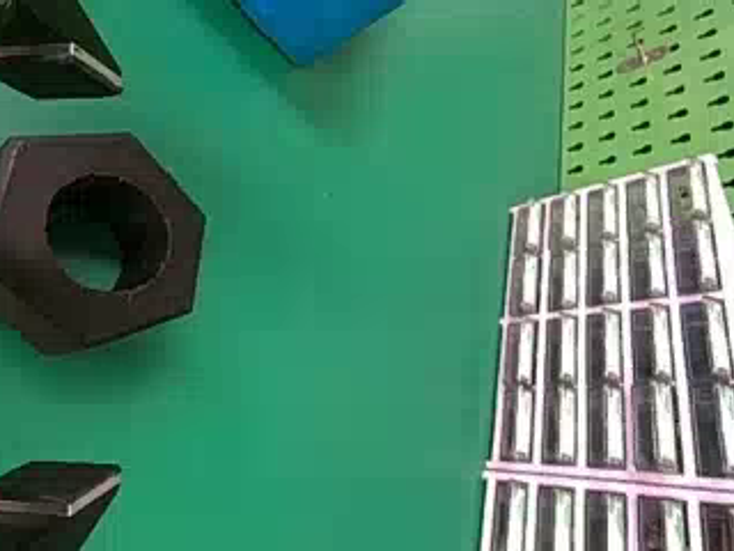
What's the camera's distance to the black hexagonal nut near [24, 246]?
A) 551 millimetres
B) 315 millimetres
C) 180 millimetres
=> C)
Is the distance from the camera to the spot at pixel [700, 175] smaller than the distance from the camera to the spot at pixel [86, 306]?
A) Yes
B) No
=> B)
depth of the spot at pixel [414, 416]
A) 431 millimetres
B) 740 millimetres
C) 1270 millimetres
=> A)
Of the spot at pixel [377, 327] and the spot at pixel [173, 24], which sits deeper in the scene?
A) the spot at pixel [377, 327]
B) the spot at pixel [173, 24]
=> A)
How far away from the viewer does the spot at pixel [622, 405] sit?
A) 289 millimetres
B) 447 millimetres
C) 186 millimetres
D) 120 millimetres
=> B)
How far from the camera would you say the spot at pixel [719, 444] is?
A) 391 millimetres
B) 689 millimetres
=> A)
